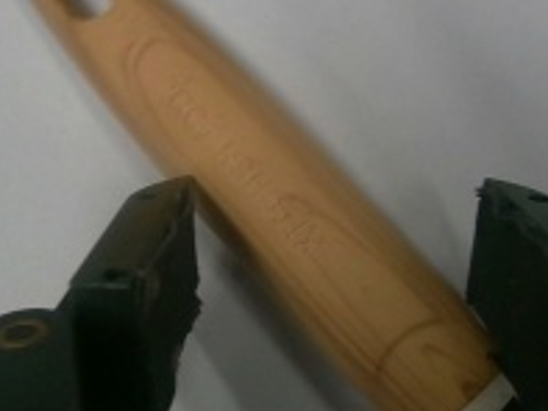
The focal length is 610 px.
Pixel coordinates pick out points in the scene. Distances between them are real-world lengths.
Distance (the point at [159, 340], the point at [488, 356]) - 1.8 inches
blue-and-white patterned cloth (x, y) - blue-and-white patterned cloth not visible
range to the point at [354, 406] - 4.3 inches
